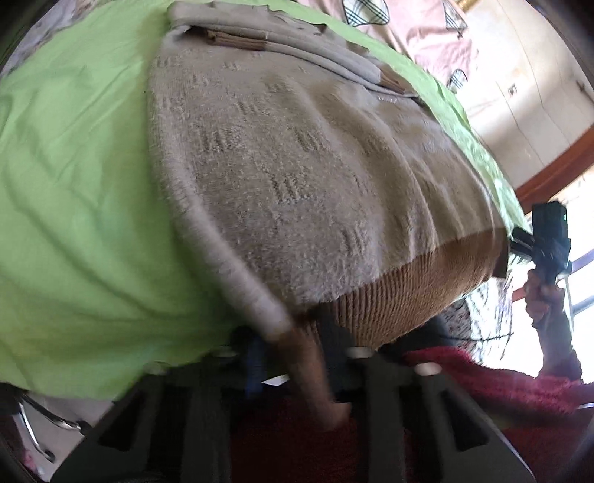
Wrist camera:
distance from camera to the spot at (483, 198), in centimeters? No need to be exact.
About 24 cm.

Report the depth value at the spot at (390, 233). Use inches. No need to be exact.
About 6 in.

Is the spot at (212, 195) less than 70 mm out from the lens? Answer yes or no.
No.

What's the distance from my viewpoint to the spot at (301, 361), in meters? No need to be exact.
About 0.09 m.

